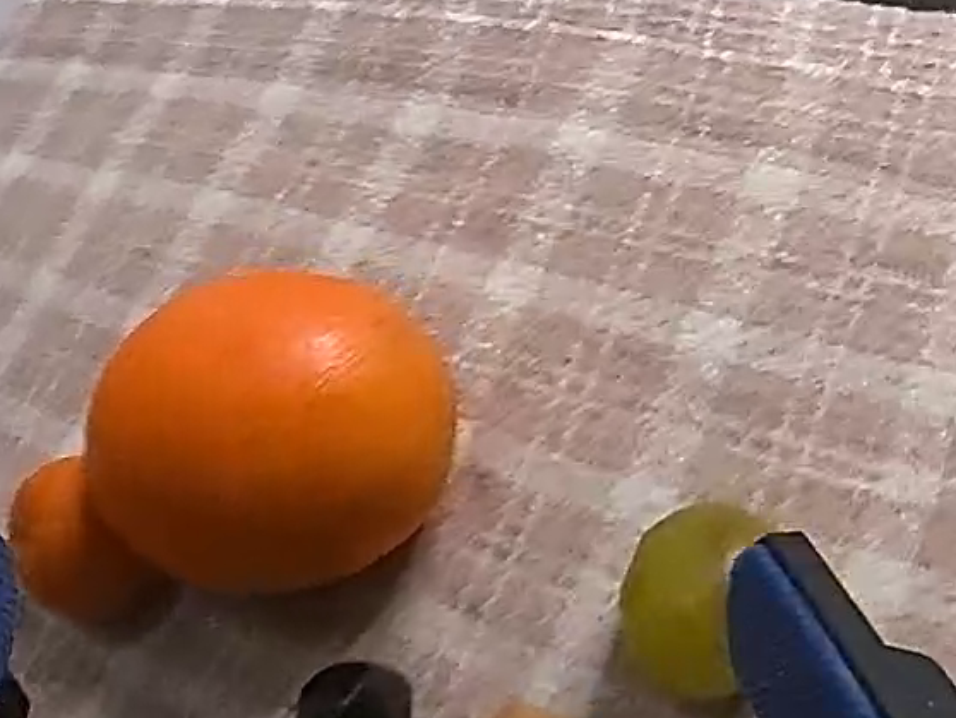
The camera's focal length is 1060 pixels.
From the viewpoint of this photo, the large round orange near (274, 417) is 18.6 cm away.
The estimated width of the large round orange near (274, 417) is 7.3 cm.
